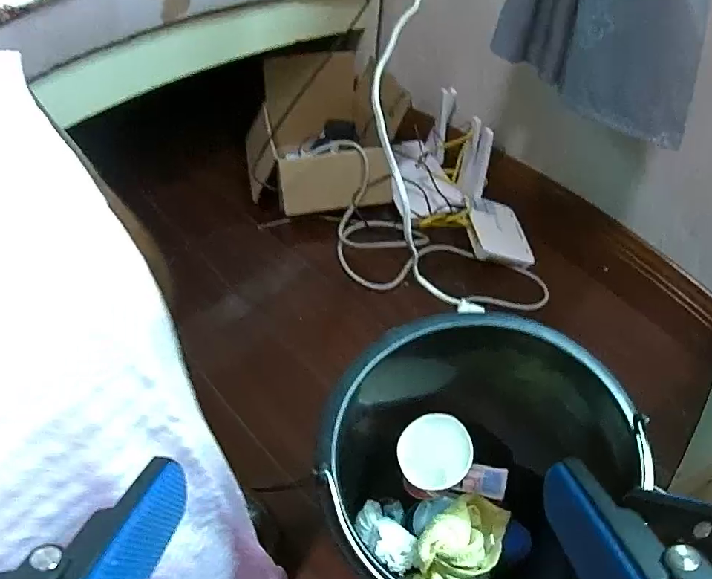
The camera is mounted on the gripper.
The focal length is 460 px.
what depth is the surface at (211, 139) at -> 1020 millimetres
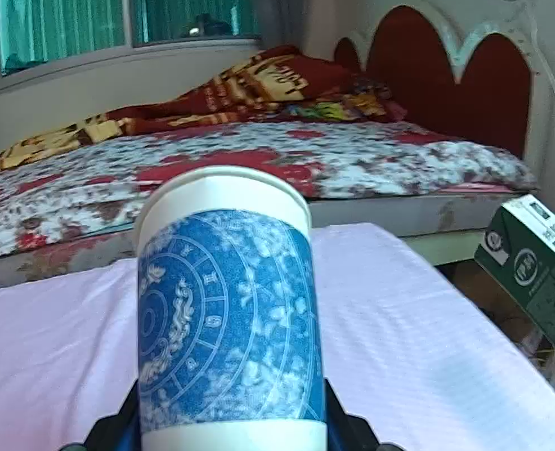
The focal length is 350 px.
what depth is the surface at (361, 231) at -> 580 millimetres
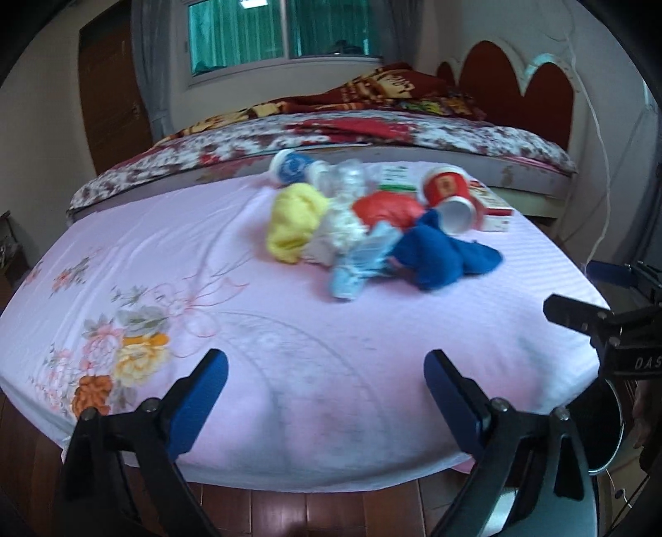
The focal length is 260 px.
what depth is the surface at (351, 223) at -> 209 millimetres
